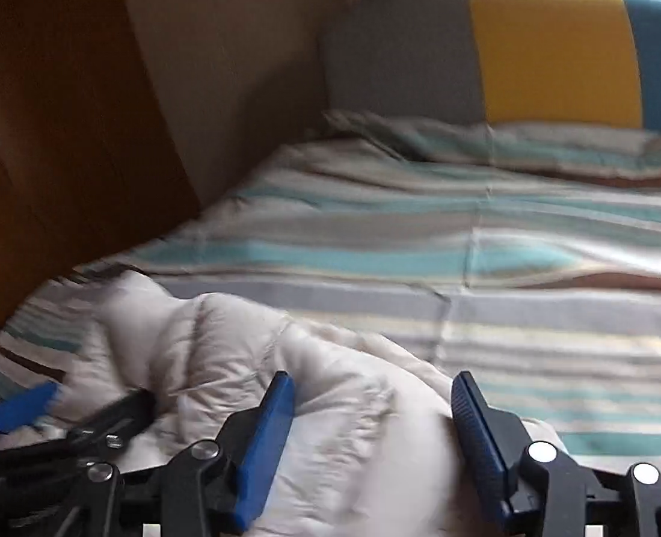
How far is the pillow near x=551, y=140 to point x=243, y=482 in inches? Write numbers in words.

thirty-two inches

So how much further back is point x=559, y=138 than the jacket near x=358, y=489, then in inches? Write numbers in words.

twenty-two inches

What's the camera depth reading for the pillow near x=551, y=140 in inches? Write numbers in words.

twenty-five inches

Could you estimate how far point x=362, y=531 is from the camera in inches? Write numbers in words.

three inches

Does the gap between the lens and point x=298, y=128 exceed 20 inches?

yes

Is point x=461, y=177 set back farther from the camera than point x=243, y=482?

yes

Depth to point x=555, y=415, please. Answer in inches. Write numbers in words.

eight inches

